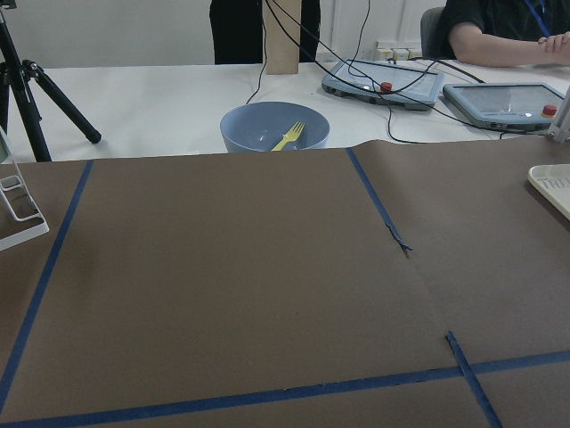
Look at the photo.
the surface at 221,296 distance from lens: 42.9 cm.
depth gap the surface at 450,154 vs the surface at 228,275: 21.5 cm.
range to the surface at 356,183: 59.6 cm.
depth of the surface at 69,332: 38.9 cm.
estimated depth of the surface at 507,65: 126.7 cm.
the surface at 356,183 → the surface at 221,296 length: 27.1 cm.
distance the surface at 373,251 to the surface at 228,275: 17.2 cm.
